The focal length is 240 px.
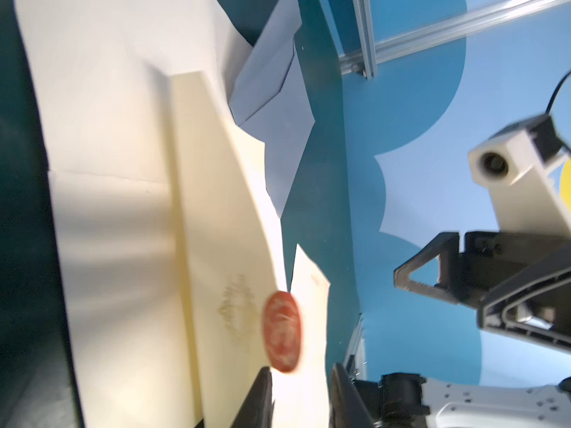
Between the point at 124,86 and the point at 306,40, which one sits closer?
the point at 124,86

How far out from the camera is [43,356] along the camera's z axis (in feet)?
0.269

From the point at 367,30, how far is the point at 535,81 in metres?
0.420

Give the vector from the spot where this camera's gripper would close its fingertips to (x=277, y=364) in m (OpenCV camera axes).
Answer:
(-0.010, 0.007, 0.014)

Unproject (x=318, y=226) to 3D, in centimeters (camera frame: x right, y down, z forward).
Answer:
(5.2, 2.1, 37.3)

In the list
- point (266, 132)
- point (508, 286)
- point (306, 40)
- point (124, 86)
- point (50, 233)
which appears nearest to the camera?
point (50, 233)

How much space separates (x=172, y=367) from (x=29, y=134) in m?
0.107

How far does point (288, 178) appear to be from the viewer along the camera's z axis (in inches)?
11.02

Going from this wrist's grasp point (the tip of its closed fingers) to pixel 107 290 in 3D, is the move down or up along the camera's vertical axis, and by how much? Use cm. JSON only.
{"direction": "up", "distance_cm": 2.8}

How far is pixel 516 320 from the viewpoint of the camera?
0.159 metres

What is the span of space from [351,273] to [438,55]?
581 millimetres

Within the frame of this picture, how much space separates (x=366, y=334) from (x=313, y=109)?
0.630m

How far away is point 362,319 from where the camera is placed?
2.319ft

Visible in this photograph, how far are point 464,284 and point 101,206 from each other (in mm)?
273

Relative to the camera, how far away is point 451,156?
61.5 cm

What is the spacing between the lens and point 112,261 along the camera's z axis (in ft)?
0.342

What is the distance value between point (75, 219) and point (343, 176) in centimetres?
56.4

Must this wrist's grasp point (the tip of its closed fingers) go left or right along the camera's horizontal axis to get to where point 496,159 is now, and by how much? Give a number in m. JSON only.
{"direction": "right", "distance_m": 0.141}

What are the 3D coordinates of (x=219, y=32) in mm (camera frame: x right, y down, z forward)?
(-47, -121, 185)

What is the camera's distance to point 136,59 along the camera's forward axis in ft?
0.407

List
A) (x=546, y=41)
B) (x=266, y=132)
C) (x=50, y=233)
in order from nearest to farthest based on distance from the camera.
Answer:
(x=50, y=233), (x=266, y=132), (x=546, y=41)

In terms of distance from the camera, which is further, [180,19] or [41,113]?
[180,19]

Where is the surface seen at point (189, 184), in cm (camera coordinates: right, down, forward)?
(-5.2, -1.4, 13.6)

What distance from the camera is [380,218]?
68.1 centimetres

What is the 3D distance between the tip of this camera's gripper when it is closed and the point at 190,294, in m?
0.077

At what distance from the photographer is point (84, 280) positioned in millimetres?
95

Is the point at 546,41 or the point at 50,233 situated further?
the point at 546,41
